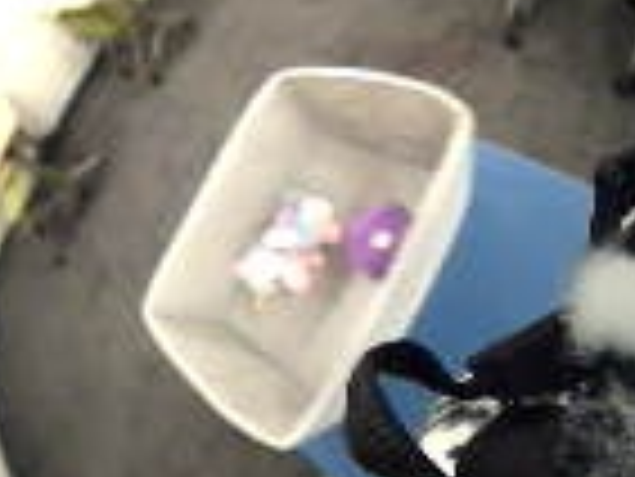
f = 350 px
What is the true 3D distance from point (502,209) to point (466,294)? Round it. 0.12 metres
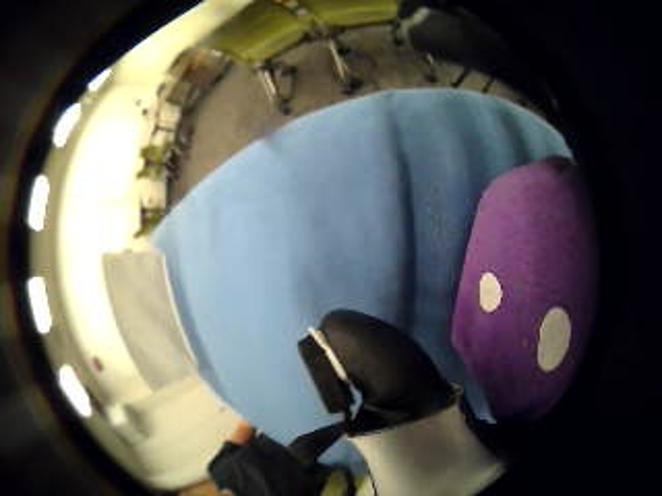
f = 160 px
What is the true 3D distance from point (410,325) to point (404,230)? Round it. 0.05 metres
